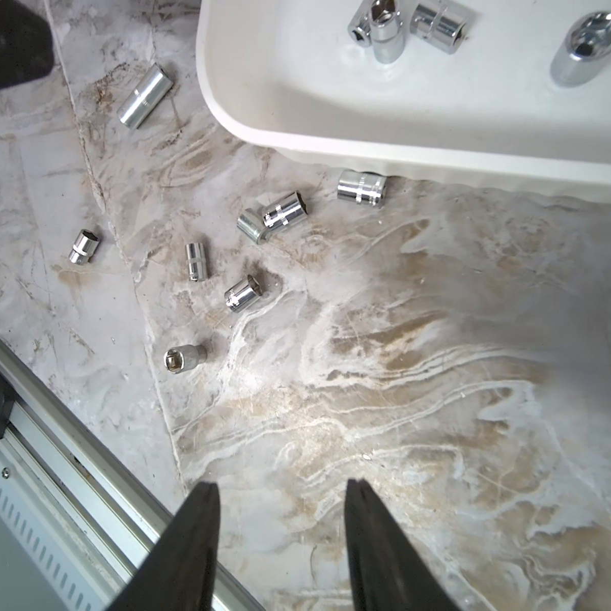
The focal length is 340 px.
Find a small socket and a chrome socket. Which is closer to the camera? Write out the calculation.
Small socket: pixel (85, 245), depth ≈ 28.1 cm
Chrome socket: pixel (153, 87), depth ≈ 25.1 cm
Comparison: 25.1 < 28.1
Answer: chrome socket
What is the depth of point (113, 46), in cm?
28.3
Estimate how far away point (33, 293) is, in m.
0.326
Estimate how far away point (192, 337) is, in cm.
25.6
